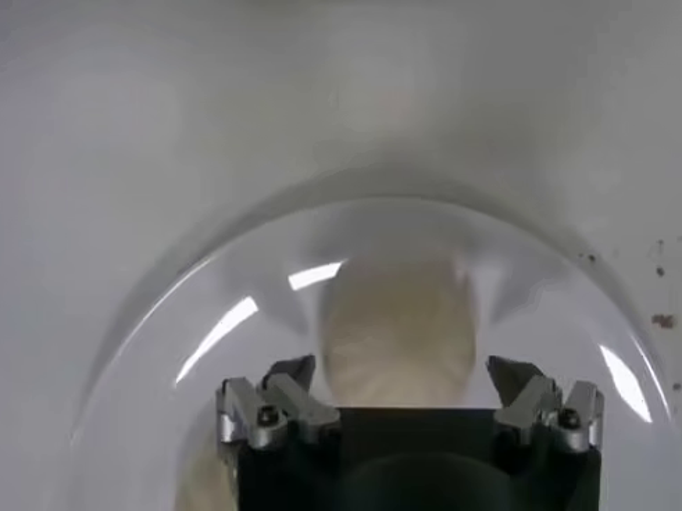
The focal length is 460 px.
**Question:** Is it more than 5.9 inches from the camera to the surface at (175, 257)? Answer yes or no.
**Answer:** yes

**Question:** how far away is the surface at (271, 57) from the camera in this shot
**Answer:** around 9.9 inches

**Question:** How far into the scene is the surface at (413, 307), counting from the camera?
**Answer:** around 9.3 inches

**Question:** Distance of the surface at (650, 442) from the lens?
**Answer:** around 9.2 inches

**Question:** How much is the distance from the surface at (413, 307) to the surface at (650, 442)?
**Answer:** around 6.0 inches

**Question:** please estimate depth for the surface at (179, 250)
**Answer:** around 9.7 inches

**Question:** What's the range from the camera to the surface at (196, 50)?
**Answer:** around 9.9 inches

**Question:** Along the viewing direction, how far away is the surface at (296, 245)?
**Answer:** around 9.2 inches

